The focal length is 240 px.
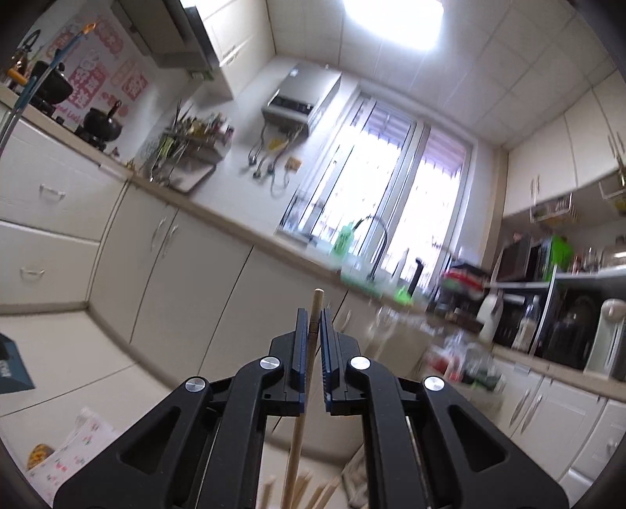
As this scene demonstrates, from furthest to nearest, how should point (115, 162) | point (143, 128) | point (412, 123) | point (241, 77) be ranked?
point (412, 123) > point (241, 77) > point (143, 128) > point (115, 162)

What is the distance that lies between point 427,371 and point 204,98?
2169 millimetres

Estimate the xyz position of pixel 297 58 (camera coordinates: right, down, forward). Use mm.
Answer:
(-117, -1671, 1559)

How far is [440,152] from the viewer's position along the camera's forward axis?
163.9 centimetres

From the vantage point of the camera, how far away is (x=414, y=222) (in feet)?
5.090

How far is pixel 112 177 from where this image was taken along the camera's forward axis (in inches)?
30.32

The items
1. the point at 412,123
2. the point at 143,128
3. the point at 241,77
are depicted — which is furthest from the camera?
the point at 412,123

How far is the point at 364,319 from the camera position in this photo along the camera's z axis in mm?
813

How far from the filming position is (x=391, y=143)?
164.3 cm

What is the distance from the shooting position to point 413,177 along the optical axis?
1582 millimetres

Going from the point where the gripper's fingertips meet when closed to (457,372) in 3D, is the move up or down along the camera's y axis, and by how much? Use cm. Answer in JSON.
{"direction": "down", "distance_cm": 32.9}

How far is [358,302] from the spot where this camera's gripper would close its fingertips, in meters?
0.726

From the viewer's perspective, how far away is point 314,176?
1.512 m

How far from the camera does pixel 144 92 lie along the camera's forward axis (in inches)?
41.34

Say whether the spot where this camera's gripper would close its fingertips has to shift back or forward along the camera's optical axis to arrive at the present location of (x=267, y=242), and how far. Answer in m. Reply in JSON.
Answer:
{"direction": "forward", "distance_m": 0.717}

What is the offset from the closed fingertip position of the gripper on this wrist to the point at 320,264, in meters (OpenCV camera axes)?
(0.033, -0.003, 0.714)

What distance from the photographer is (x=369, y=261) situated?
4.805ft

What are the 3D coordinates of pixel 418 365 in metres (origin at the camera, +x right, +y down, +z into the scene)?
(0.364, 0.374, 0.698)

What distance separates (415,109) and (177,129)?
1.828 m

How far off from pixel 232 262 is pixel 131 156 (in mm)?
1306

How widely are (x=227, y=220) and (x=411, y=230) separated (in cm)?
121.0

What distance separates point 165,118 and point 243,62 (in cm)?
70.9

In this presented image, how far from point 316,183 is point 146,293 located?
1180 millimetres

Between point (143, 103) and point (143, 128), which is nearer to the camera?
point (143, 103)

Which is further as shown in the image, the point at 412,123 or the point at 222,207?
the point at 412,123

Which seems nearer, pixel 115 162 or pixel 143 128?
pixel 115 162

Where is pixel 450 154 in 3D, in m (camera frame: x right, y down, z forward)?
(1.156, -0.836, 1.639)
